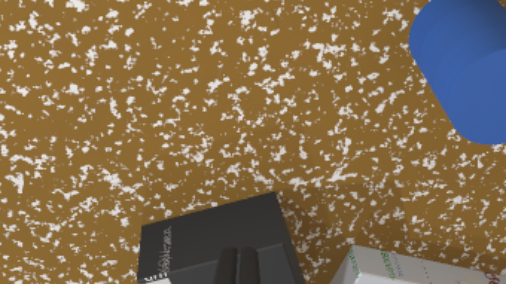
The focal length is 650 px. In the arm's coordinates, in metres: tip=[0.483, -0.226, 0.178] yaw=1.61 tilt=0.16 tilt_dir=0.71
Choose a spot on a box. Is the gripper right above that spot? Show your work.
Box: pixel (192, 262)
Going straight down, the gripper lands at: (220, 25)
Gap right in the image ≈ -0.022 m
Gap up in the image ≈ -0.111 m
Image right, in the arm's axes = (cos(yaw), sin(yaw)) = (cos(1.61), sin(1.61)) = (-0.039, 0.999)
Image up, in the arm's axes = (-sin(yaw), cos(yaw)) = (-0.999, -0.039)
Move = gap right × image right + gap up × image up = -0.022 × (-0.039, 0.999) + (-0.111) × (-0.999, -0.039) = (0.112, -0.018) m
Target = tip + move = (0.483, -0.226) + (0.112, -0.018) = (0.595, -0.244) m
Length of the move = √(0.112² + (-0.018)²) = 0.113 m
Lined up (within 0.02 m)? 0.113 ≥ 0.02, so no
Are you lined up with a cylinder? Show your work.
Cylinder: pixel (484, 67)
Going straight down, the gripper lands at: (220, 25)
Gap right in the image ≈ 0.100 m
Gap up in the image ≈ 0.004 m
Image right, in the arm's axes = (cos(yaw), sin(yaw)) = (cos(1.61), sin(1.61)) = (-0.039, 0.999)
Image up, in the arm's axes = (-sin(yaw), cos(yaw)) = (-0.999, -0.039)
Move = gap right × image right + gap up × image up = 0.100 × (-0.039, 0.999) + 0.004 × (-0.999, -0.039) = (-0.008, 0.100) m
Target = tip + move = (0.483, -0.226) + (-0.008, 0.100) = (0.475, -0.126) m
Length of the move = √((-0.008)² + 0.100²) = 0.100 m
Lined up (within 0.02 m)? 0.100 ≥ 0.02, so no
